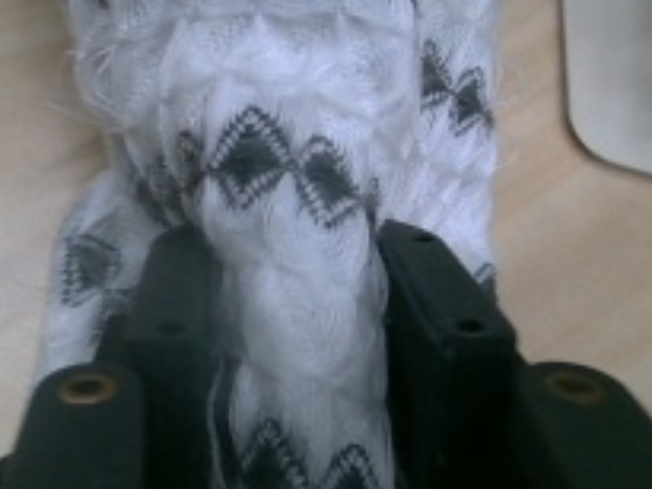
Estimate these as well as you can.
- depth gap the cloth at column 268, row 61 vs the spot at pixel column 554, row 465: 2.2 centimetres
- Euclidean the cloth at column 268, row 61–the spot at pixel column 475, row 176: 4.0 centimetres
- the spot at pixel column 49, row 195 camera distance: 11.2 centimetres
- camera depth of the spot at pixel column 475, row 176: 10.9 centimetres
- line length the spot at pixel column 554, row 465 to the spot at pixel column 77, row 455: 4.2 centimetres
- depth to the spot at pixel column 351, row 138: 8.8 centimetres
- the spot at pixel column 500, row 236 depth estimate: 14.4 centimetres
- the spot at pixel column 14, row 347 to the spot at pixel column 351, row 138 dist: 6.1 centimetres
